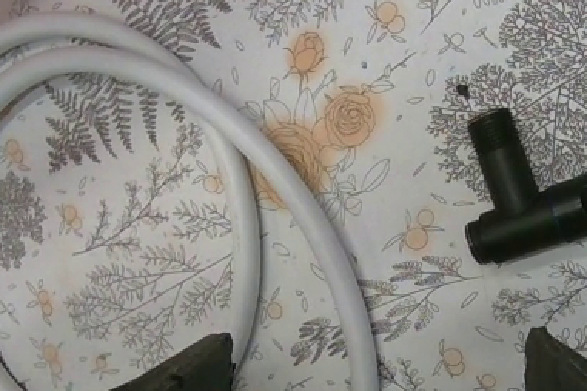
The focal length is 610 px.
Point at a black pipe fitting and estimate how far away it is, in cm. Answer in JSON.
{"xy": [529, 222], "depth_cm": 24.8}
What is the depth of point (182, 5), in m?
0.318
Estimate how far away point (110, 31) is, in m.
0.326
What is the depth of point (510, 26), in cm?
26.3
